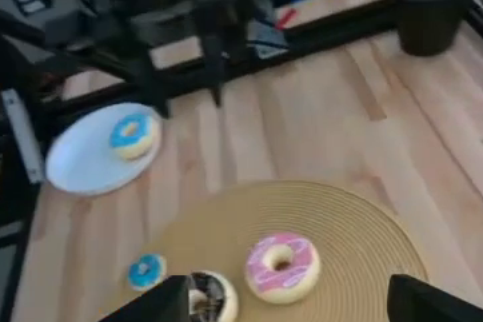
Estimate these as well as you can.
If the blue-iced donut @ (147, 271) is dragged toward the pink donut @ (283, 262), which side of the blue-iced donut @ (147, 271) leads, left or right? right
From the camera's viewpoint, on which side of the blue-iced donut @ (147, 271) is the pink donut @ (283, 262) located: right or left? right
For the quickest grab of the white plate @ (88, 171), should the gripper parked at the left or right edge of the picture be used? left
